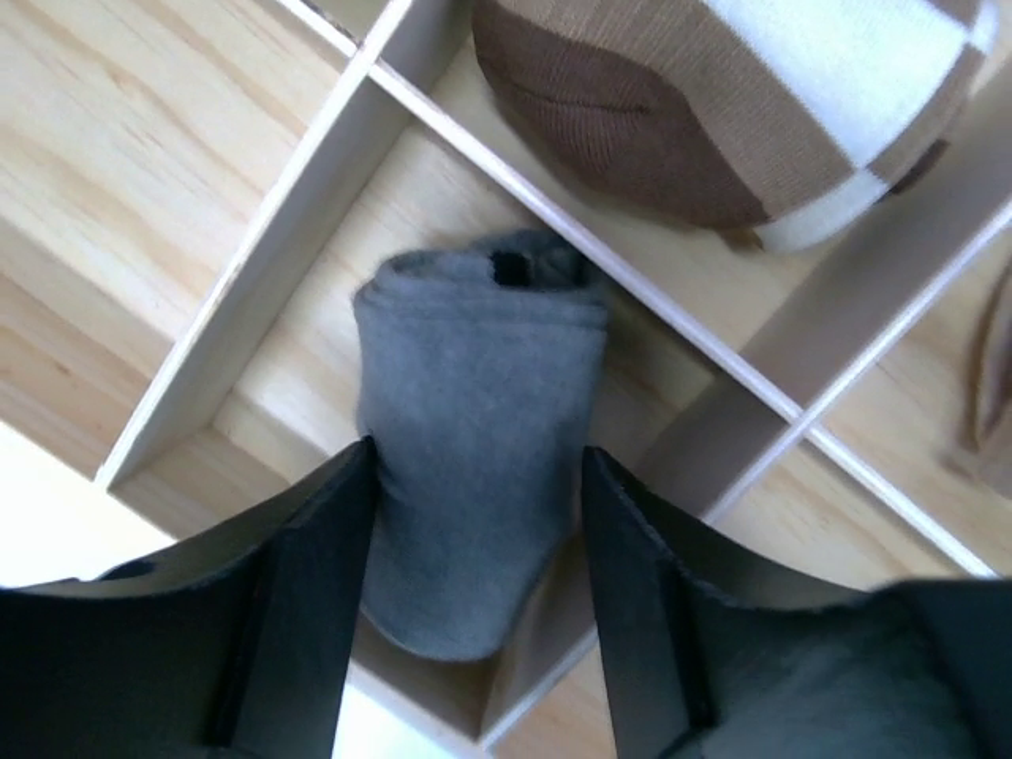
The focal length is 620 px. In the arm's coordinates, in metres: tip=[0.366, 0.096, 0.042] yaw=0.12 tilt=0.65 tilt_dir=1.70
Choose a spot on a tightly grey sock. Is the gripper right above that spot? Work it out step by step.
Tightly grey sock: pixel (483, 336)
Going straight down, the gripper lands at: (479, 457)
Offset right in the picture ~ 0.001 m
Offset up in the picture ~ 0.032 m
Picture right, in the arm's axes = (cos(yaw), sin(yaw)) = (cos(0.12), sin(0.12)) = (0.993, 0.120)
Picture up, in the arm's axes = (-sin(yaw), cos(yaw)) = (-0.120, 0.993)
Move = offset right * picture right + offset up * picture up = 0.001 * (0.993, 0.120) + 0.032 * (-0.120, 0.993) = (-0.003, 0.032) m
Target = tip + move = (0.366, 0.096) + (-0.003, 0.032) = (0.363, 0.128) m
Distance to move = sqrt((-0.003)**2 + 0.032**2) = 0.032 m
Lined up (within 0.02 m)? 0.032 >= 0.02, so no
